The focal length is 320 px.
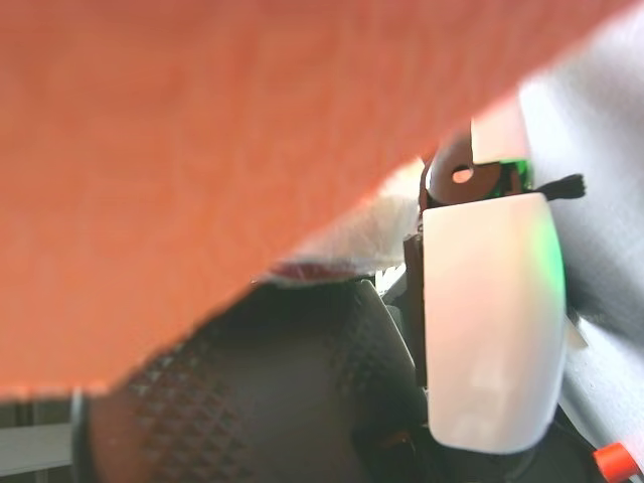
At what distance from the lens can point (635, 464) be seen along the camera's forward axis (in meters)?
0.271

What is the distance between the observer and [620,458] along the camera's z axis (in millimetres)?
275
